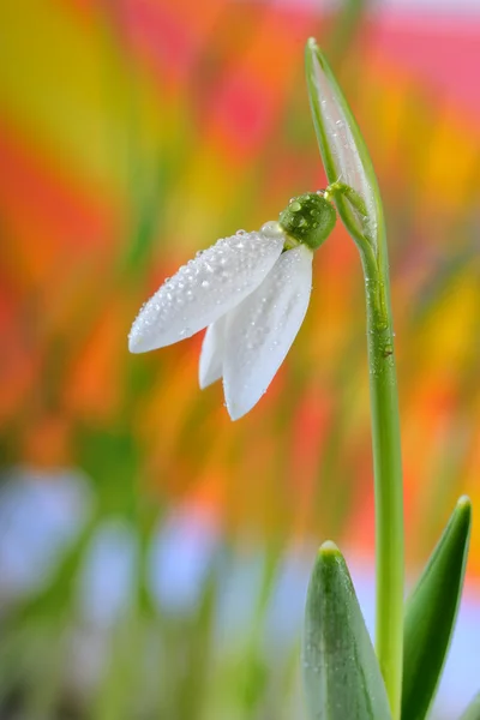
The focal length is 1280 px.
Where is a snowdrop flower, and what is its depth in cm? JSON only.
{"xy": [241, 301], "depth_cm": 14.1}
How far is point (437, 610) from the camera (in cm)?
15.3
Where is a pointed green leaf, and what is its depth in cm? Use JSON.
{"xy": [343, 150], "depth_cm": 14.1}
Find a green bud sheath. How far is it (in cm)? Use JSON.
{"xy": [309, 219], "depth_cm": 14.1}
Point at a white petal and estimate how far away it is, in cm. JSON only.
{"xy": [265, 330], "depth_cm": 13.8}
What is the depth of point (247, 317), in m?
0.140
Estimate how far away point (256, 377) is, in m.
0.136
